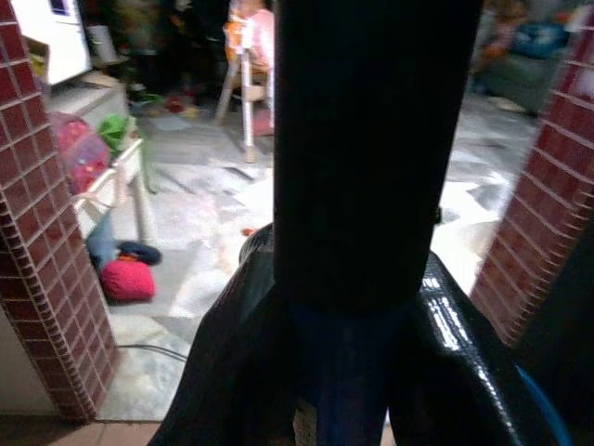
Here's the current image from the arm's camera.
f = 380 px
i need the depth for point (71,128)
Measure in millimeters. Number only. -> 896
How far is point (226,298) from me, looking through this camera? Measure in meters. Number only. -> 0.065
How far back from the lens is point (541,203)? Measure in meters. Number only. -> 0.661
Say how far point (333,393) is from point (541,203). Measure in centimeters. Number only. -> 73.3
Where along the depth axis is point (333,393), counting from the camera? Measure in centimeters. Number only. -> 6.7
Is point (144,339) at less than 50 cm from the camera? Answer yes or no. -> No.
